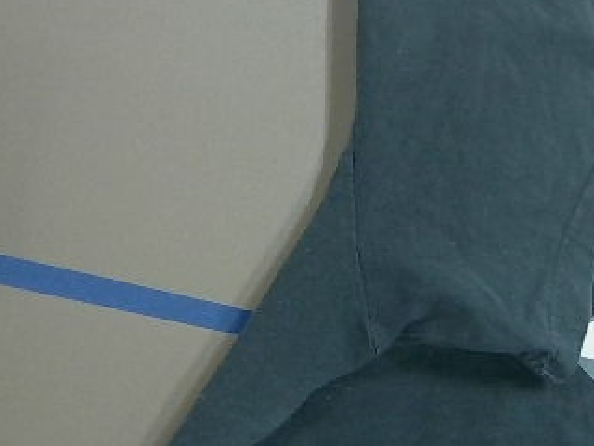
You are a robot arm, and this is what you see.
### Is pixel (x=316, y=32) in front of pixel (x=119, y=335), as seen from the camera? Yes or no?
No

### Is pixel (x=12, y=19) in front of pixel (x=502, y=184), as seen from the camera? Yes or no?
Yes

### If I'm looking through this camera, how far away is pixel (x=277, y=335)?
Approximately 32.6 centimetres

### I'd like the distance from the camera to pixel (x=192, y=134).
Approximately 33.7 centimetres

### Let me know the depth of pixel (x=212, y=21).
Approximately 34.9 centimetres

### How far would I have to move to get from pixel (x=119, y=335) to pixel (x=212, y=21) in a straight line?
Approximately 12.7 centimetres

### Straight-line distance, pixel (x=192, y=134) to pixel (x=12, y=19)?
Approximately 7.3 centimetres

